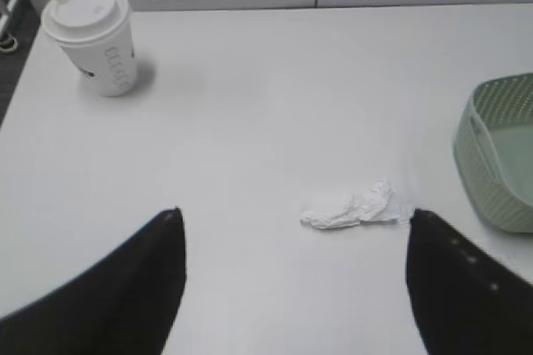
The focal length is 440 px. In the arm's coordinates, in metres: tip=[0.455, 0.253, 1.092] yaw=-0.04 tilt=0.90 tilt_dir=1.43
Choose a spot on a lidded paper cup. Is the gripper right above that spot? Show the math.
Lidded paper cup: pixel (94, 38)
Spot straight below the gripper: (243, 349)
Gap right in the picture: about -0.171 m
Gap up in the picture: about 0.269 m
Picture right, in the arm's axes = (cos(yaw), sin(yaw)) = (cos(-0.04), sin(-0.04)) = (0.999, -0.040)
Picture up, in the arm's axes = (-sin(yaw), cos(yaw)) = (0.040, 0.999)
Move = gap right * picture right + gap up * picture up = -0.171 * (0.999, -0.040) + 0.269 * (0.040, 0.999) = (-0.160, 0.276) m
Goal = tip + move = (0.455, 0.253) + (-0.160, 0.276) = (0.295, 0.529) m
Distance to move = sqrt((-0.160)^2 + 0.276^2) = 0.319 m
Lined up (within 0.02 m)? 0.319 >= 0.02, so no
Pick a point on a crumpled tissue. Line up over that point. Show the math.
Crumpled tissue: pixel (353, 206)
Spot straight below the gripper: (243, 349)
Gap right in the picture: about 0.105 m
Gap up in the picture: about 0.133 m
Picture right, in the arm's axes = (cos(yaw), sin(yaw)) = (cos(-0.04), sin(-0.04)) = (0.999, -0.040)
Picture up, in the arm's axes = (-sin(yaw), cos(yaw)) = (0.040, 0.999)
Move = gap right * picture right + gap up * picture up = 0.105 * (0.999, -0.040) + 0.133 * (0.040, 0.999) = (0.110, 0.129) m
Goal = tip + move = (0.455, 0.253) + (0.110, 0.129) = (0.565, 0.382) m
Distance to move = sqrt(0.110^2 + 0.129^2) = 0.170 m
Lined up to begin with (within 0.02 m)? 0.170 >= 0.02, so no
